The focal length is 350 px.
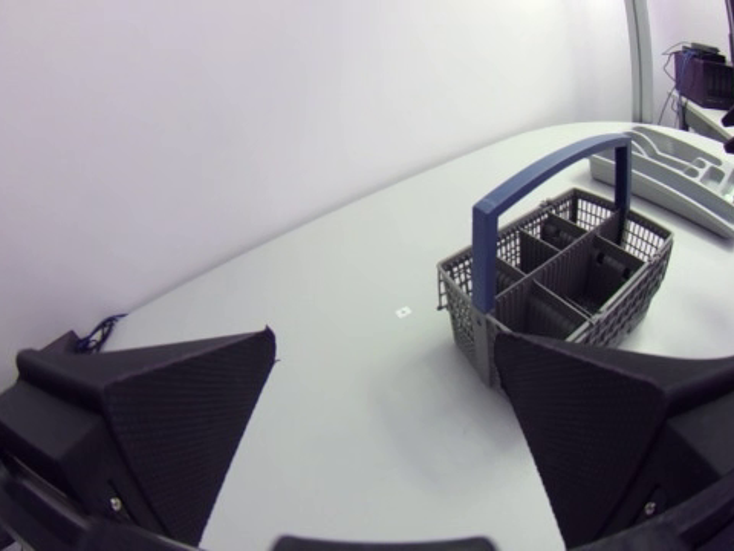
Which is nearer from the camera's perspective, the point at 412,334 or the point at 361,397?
the point at 361,397

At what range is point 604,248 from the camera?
0.297 metres

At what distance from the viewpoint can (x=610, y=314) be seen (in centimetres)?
23.1

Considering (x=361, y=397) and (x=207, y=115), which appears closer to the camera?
(x=361, y=397)

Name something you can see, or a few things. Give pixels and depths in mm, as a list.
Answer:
- basket [558, 276]: 303 mm

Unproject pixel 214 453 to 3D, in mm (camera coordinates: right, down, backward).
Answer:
(-37, 43, -70)

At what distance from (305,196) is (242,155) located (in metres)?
0.167

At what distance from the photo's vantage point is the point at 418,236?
58.9cm

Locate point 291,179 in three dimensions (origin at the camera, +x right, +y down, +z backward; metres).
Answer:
(-0.162, -0.200, -0.703)

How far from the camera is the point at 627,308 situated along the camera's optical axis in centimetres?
25.1

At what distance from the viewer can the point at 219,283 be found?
2.145 ft

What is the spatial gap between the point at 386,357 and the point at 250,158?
48.4 centimetres

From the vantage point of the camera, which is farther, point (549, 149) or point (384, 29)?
point (549, 149)

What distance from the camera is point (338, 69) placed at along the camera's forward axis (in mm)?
619

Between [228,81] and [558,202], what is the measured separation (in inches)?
23.67

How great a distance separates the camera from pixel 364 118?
2.282ft

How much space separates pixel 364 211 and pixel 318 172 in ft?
0.440

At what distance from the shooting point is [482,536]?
22.0 cm
